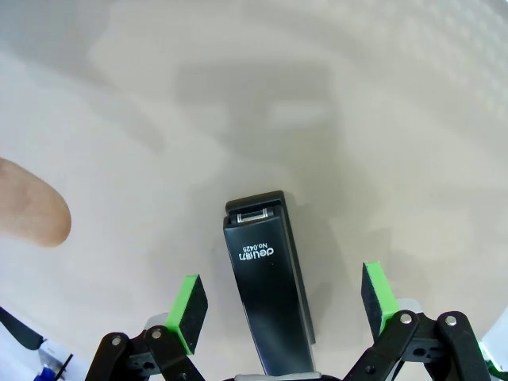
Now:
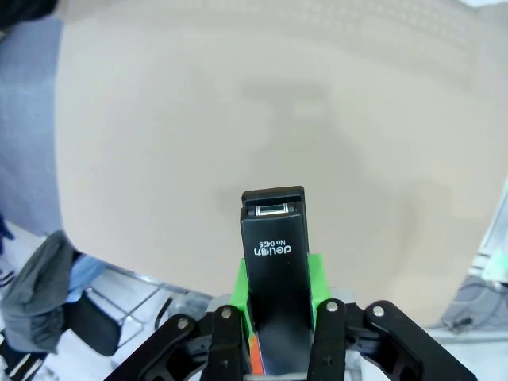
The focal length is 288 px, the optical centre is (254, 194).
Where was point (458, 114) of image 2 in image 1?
[500, 204]
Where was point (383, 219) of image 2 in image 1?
[356, 334]
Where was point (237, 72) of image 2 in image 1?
[155, 74]
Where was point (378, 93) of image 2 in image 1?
[402, 155]
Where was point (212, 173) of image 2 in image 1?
[102, 237]
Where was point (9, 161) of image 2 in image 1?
out of view
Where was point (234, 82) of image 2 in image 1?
[147, 93]
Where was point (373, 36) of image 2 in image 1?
[417, 54]
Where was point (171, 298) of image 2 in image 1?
hidden
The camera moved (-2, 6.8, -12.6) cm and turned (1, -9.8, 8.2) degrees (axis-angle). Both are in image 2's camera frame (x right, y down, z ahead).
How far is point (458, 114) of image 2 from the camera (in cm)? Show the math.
Same point in image 1: (500, 204)
Lens distortion: too large to triangulate
Estimated depth ≈ 24.4 cm
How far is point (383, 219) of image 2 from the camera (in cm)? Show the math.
Same point in image 1: (356, 334)
Lens distortion: too large to triangulate
Estimated depth ≈ 30.0 cm
